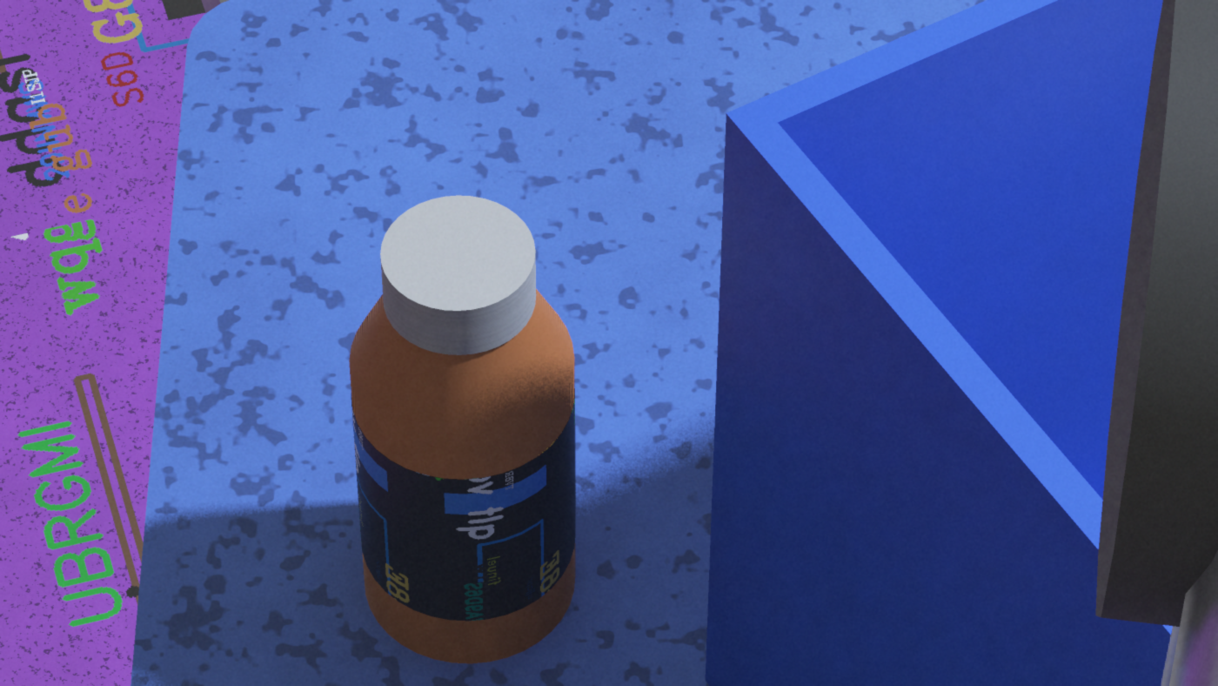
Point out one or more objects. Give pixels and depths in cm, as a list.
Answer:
- bottle (465, 437): 79.0 cm

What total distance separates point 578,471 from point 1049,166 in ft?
0.510

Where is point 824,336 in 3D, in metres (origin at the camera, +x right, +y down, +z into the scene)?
(0.038, -0.001, 0.714)

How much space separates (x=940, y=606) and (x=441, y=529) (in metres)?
0.133

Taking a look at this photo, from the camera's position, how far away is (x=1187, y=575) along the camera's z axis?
0.354 meters

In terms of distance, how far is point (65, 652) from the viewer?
6.014 ft

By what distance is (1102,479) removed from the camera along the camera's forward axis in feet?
2.824

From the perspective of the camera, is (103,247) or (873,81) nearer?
(873,81)

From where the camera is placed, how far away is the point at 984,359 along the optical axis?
2.632 ft

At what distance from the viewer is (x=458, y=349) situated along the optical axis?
780 mm

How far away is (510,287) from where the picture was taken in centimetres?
77.5

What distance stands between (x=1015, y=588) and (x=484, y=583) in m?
0.169

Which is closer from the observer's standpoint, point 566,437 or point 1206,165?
point 1206,165

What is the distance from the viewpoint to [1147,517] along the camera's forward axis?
35.0 centimetres

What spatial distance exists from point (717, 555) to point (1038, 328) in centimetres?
7.8

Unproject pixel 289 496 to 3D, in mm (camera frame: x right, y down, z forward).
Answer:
(-69, 33, 874)

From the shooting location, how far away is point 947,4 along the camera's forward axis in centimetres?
97.3

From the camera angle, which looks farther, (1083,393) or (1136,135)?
(1083,393)
